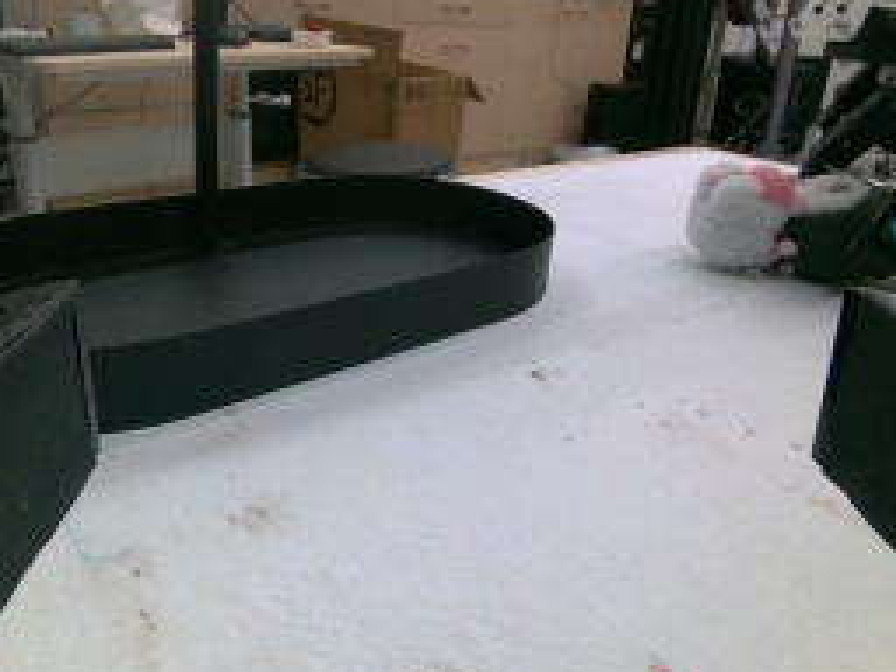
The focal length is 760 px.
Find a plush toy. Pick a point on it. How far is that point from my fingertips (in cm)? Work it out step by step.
Where the fingertips would meet: at (448, 314), depth ≈ 11.2 cm
Plush toy: at (771, 222), depth ≈ 38.1 cm
Forward = object depth - fingertip depth = 38.1 - 11.2 = 26.9 cm
Right of the fingertips ≈ 18.9 cm
Down from the fingertips ≈ -3.0 cm
Distance = √(forward² + right² + down²) = √(26.9² + 18.9² + (-3.0)²) = 33.0 cm
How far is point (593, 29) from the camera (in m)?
3.475
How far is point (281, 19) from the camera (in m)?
2.576
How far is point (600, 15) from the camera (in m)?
3.468
